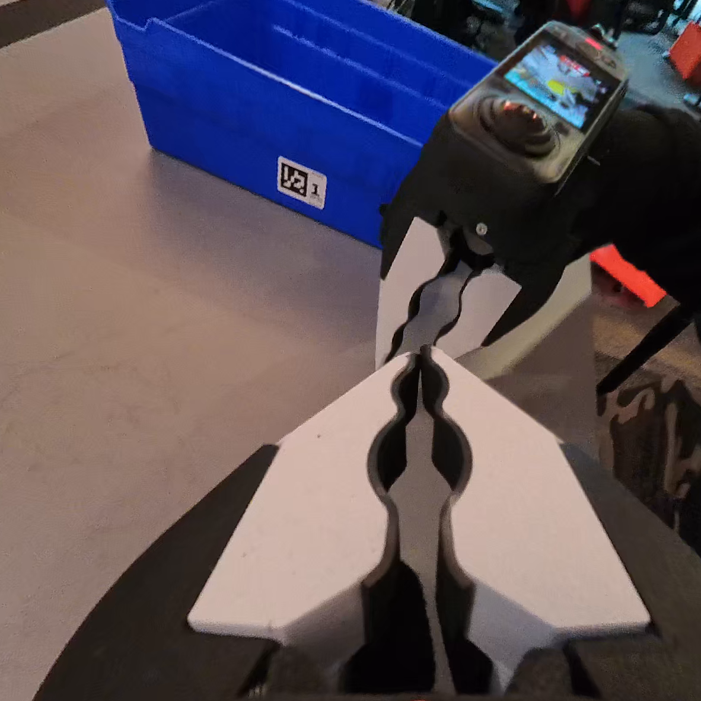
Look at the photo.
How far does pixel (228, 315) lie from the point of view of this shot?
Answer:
34.7 centimeters
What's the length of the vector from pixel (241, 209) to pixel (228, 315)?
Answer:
11.8 centimeters
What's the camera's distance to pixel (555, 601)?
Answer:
5.9 centimeters
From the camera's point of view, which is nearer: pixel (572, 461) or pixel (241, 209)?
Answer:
Pixel (572, 461)
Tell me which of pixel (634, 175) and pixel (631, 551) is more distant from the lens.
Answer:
Pixel (634, 175)
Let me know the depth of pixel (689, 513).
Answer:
28.7 centimeters
